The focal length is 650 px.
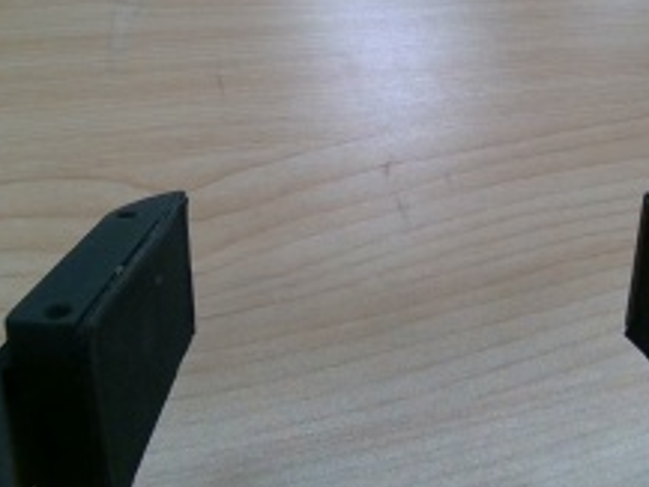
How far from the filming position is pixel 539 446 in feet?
0.42

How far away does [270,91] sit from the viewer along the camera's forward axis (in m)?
0.20

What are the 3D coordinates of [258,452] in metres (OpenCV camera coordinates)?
(-0.012, 0.040, 0.129)

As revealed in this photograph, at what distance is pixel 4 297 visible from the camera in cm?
15.3

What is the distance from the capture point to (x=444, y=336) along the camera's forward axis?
145 mm

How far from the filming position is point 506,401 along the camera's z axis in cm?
13.4

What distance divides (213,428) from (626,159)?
13.4 cm

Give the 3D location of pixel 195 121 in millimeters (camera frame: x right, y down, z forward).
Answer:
(-38, -37, 195)

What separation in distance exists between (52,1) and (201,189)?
0.12 m

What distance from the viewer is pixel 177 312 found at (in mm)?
96

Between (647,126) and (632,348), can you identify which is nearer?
(632,348)

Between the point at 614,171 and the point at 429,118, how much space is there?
2.20 inches

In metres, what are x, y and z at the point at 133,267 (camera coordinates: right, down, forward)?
(-0.023, 0.003, 0.079)

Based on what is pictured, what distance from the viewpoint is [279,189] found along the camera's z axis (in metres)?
0.18

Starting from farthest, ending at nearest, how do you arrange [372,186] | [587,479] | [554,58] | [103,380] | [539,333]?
[554,58] > [372,186] > [539,333] > [587,479] > [103,380]

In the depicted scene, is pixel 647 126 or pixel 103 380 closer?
pixel 103 380

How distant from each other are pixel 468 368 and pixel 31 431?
92 mm

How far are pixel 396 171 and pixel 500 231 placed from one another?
0.111 ft

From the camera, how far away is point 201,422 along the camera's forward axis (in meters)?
0.13

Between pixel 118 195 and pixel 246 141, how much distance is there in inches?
1.54

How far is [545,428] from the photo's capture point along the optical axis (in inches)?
5.13

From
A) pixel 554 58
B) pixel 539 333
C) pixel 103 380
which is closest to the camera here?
pixel 103 380

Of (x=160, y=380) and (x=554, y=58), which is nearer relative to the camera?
(x=160, y=380)
